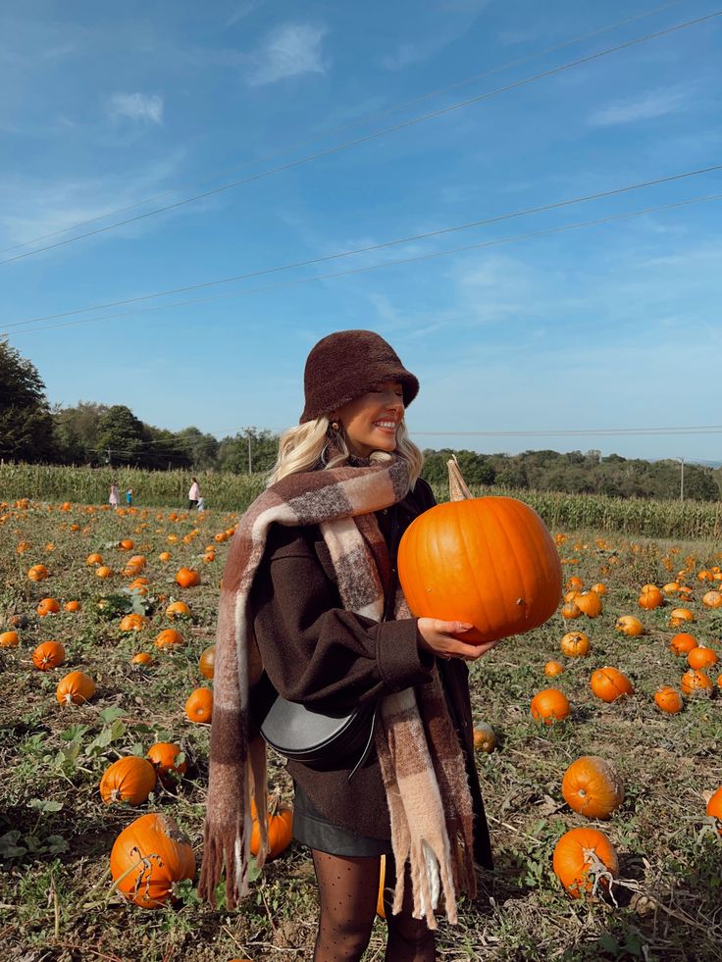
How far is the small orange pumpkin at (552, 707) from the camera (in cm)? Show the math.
Endpoints: (530, 707), (570, 707)
Physical size ≈ 23.9 cm
Size in the image = 570 - 530 = 40 px
Focal length ≈ 700 px
Distance from the camera = focal length × physical size / size in the image = 700 × 23.9 / 40 = 418.2 cm
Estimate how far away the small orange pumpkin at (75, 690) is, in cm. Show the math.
Endpoints: (56, 688), (95, 688)
Physical size ≈ 24.4 cm
Size in the image = 95 - 56 = 39 px
Distance from the camera = focal length × physical size / size in the image = 700 × 24.4 / 39 = 437.9 cm
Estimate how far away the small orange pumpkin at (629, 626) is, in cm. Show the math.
Endpoints: (615, 626), (643, 626)
Physical size ≈ 24.3 cm
Size in the image = 643 - 615 = 28 px
Distance from the camera = focal length × physical size / size in the image = 700 × 24.3 / 28 = 607.5 cm
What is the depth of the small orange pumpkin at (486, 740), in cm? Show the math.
Endpoints: (484, 722), (484, 753)
Physical size ≈ 17.1 cm
Size in the image = 753 - 722 = 31 px
Distance from the camera = focal length × physical size / size in the image = 700 × 17.1 / 31 = 386.1 cm
